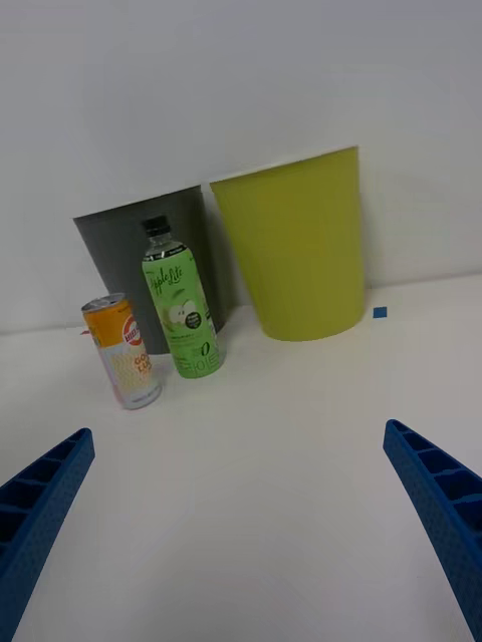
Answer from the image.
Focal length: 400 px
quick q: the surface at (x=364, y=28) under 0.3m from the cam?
nope
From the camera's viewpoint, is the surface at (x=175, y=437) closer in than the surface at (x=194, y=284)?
yep
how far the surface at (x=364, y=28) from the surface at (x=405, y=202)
~0.233m
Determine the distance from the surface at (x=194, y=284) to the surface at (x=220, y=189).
~0.122m
